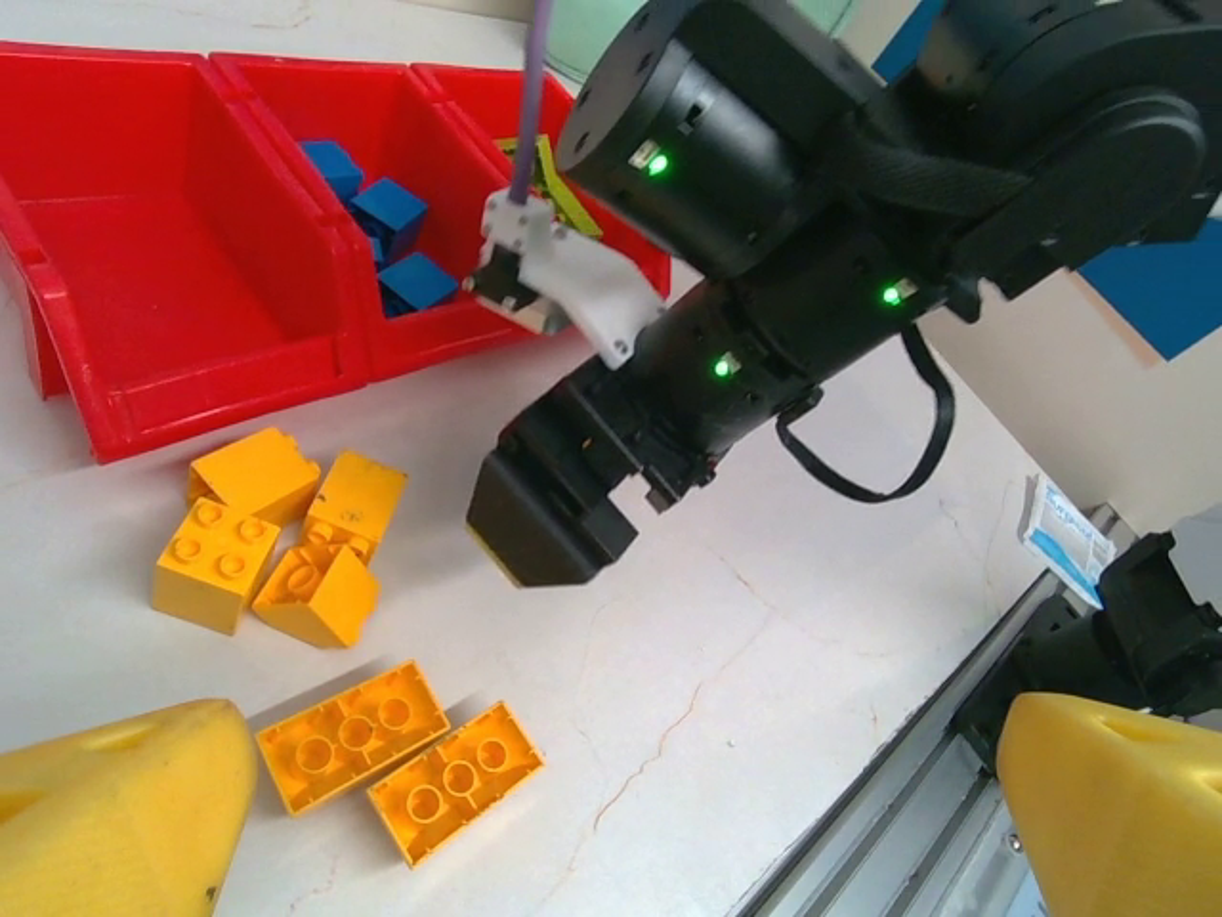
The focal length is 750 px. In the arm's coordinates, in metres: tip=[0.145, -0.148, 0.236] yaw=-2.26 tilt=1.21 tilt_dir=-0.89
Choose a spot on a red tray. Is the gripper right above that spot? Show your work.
Red tray: at (188, 310)
Going straight down, the gripper lands: below the picture
Gap right in the picture ≈ -0.127 m
Gap up in the picture ≈ 0.262 m
Picture right, in the arm's axes = (cos(yaw), sin(yaw)) = (cos(-2.26), sin(-2.26)) = (-0.636, -0.772)
Picture up, in the arm's axes = (-sin(yaw), cos(yaw)) = (0.772, -0.636)
Move = gap right × picture right + gap up × picture up = -0.127 × (-0.636, -0.772) + 0.262 × (0.772, -0.636) = (0.283, -0.069) m
New position = tip + move = (0.145, -0.148) + (0.283, -0.069) = (0.428, -0.217) m
Length of the move = √(0.283² + (-0.069)²) = 0.291 m
Lined up (within 0.02 m)? 0.291 ≥ 0.02, so no
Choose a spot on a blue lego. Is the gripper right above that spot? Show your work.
Blue lego: at (337, 163)
Going straight down, the gripper lands: below the picture
Gap right in the picture ≈ -0.090 m
Gap up in the picture ≈ 0.382 m
Picture right, in the arm's axes = (cos(yaw), sin(yaw)) = (cos(-2.26), sin(-2.26)) = (-0.636, -0.772)
Picture up, in the arm's axes = (-sin(yaw), cos(yaw)) = (0.772, -0.636)
Move = gap right × picture right + gap up × picture up = -0.090 × (-0.636, -0.772) + 0.382 × (0.772, -0.636) = (0.352, -0.173) m
New position = tip + move = (0.145, -0.148) + (0.352, -0.173) = (0.497, -0.321) m
Length of the move = √(0.352² + (-0.173)²) = 0.392 m
Lined up (within 0.02 m)? 0.392 ≥ 0.02, so no
